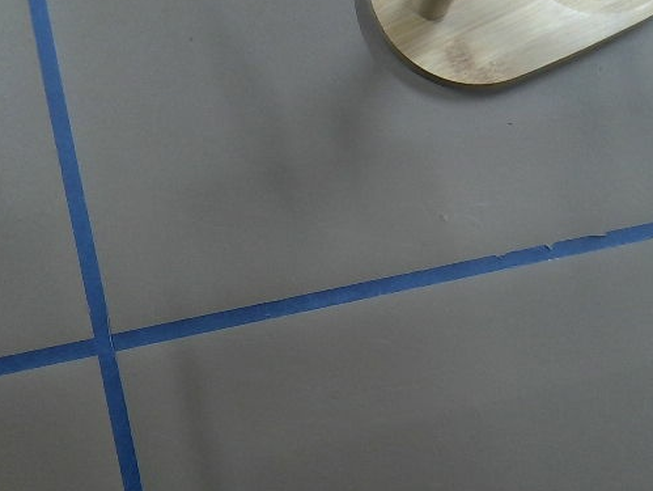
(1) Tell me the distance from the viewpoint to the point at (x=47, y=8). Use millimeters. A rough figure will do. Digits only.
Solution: 361
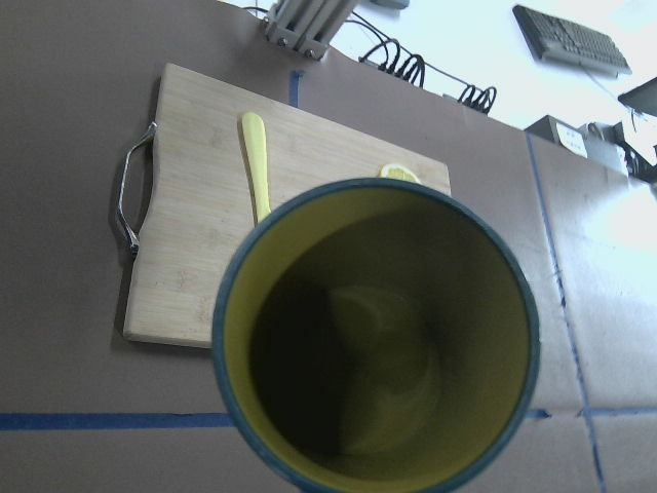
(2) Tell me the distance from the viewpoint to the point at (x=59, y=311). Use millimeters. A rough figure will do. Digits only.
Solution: 319
